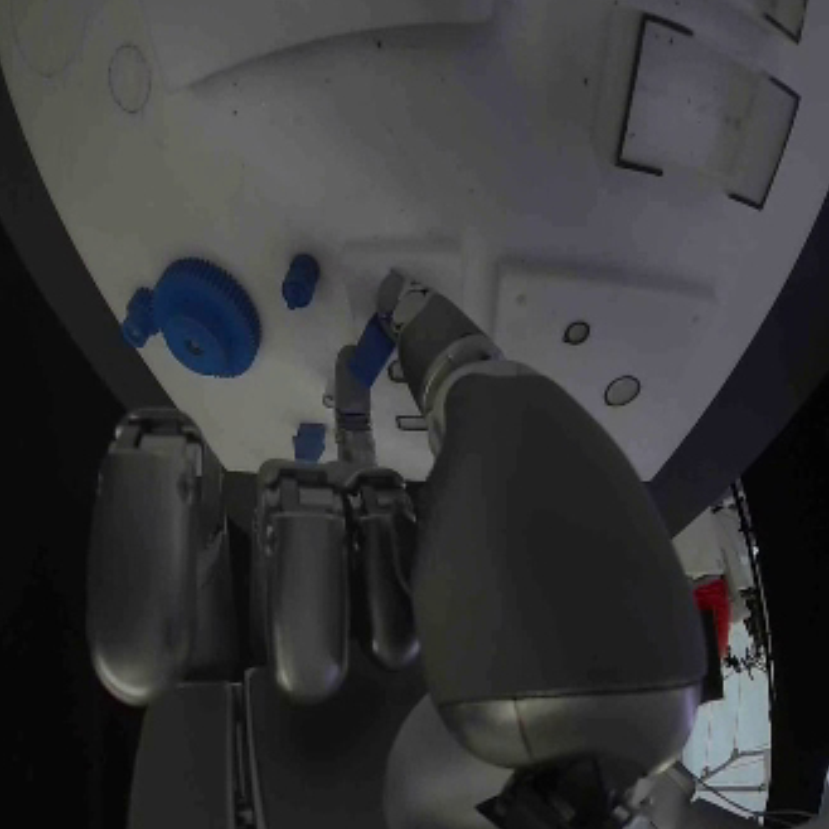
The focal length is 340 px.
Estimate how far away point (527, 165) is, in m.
0.107
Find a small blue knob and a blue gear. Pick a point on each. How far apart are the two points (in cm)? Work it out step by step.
Small blue knob: at (301, 275), depth ≈ 13.4 cm
Blue gear: at (200, 313), depth ≈ 14.0 cm
Gap in the image plane ≈ 5.6 cm
Depth gap = 14.0 − 13.4 = 0.6 cm
Total distance = √(gap in the image plane² + depth gap²) = √(5.6² + 0.6²) = 5.6 cm
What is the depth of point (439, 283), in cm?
14.1
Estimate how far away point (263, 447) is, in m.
0.249
